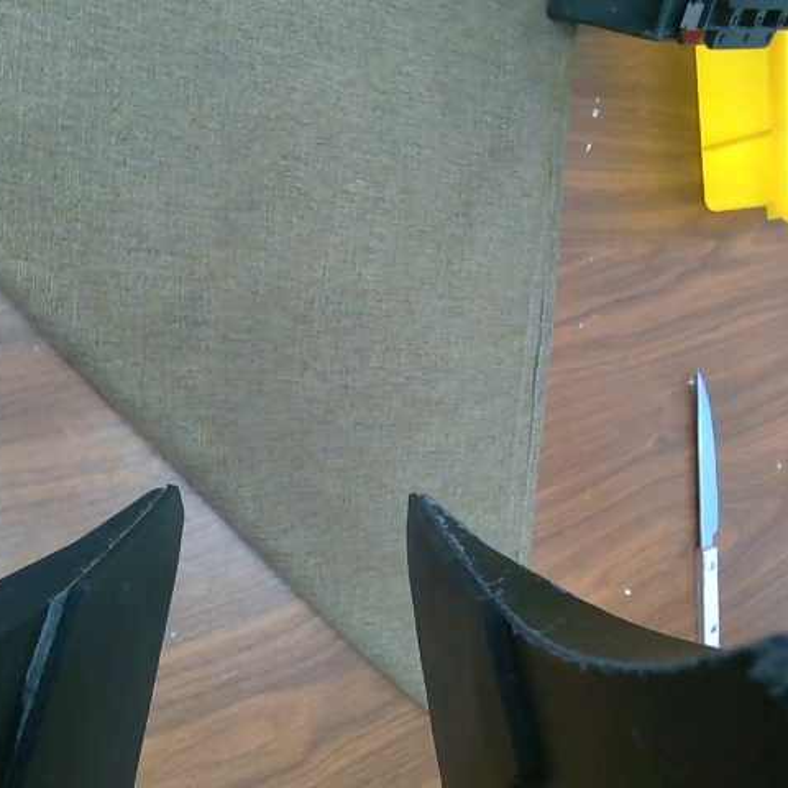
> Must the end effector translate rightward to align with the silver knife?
yes
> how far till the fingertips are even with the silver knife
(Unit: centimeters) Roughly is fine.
about 18 cm
